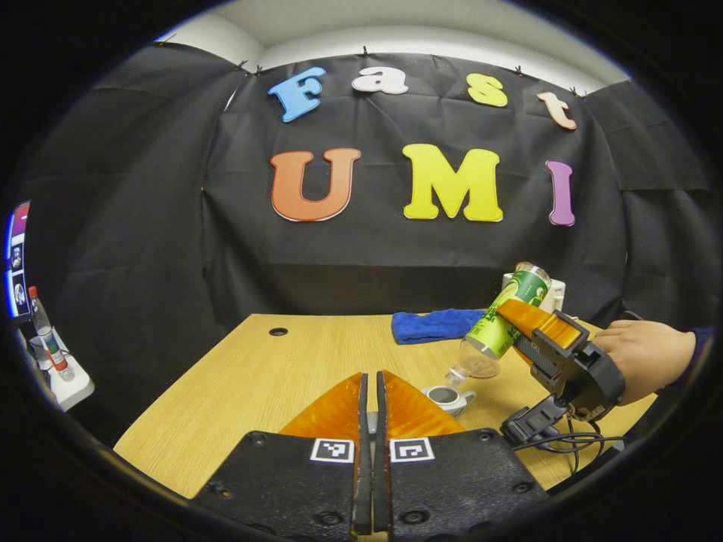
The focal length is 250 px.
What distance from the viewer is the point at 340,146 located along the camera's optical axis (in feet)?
2.398

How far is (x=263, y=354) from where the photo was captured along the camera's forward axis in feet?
1.548

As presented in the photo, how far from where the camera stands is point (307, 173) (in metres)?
0.740

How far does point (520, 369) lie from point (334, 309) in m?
0.573

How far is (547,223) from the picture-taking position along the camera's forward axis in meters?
0.665

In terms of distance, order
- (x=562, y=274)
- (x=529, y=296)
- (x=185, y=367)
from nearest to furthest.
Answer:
(x=529, y=296), (x=185, y=367), (x=562, y=274)

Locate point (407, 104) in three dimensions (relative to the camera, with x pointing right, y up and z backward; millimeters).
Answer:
(162, 705, -677)

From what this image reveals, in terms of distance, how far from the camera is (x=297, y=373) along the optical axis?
0.409m

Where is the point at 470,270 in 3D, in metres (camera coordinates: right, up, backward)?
(0.351, 0.003, -0.721)

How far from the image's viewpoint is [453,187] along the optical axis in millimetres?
699

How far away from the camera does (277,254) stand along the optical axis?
0.746m

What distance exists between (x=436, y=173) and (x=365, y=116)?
36.1 cm

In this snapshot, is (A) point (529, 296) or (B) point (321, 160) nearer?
(A) point (529, 296)

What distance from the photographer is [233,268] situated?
75.6cm

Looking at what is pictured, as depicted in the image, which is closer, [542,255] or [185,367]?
[185,367]

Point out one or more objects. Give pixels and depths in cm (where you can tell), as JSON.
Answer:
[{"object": "cable", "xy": [565, 436]}, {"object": "folded blue cloth", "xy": [434, 325], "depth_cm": 59.9}, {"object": "white box", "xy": [554, 289], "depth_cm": 48.8}, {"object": "side shelf", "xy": [62, 387]}, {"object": "wooden table", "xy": [249, 391], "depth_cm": 33.0}, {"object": "green-labelled water bottle", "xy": [490, 333]}]

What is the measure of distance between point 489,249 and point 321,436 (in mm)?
787

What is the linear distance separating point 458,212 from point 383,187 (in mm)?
257
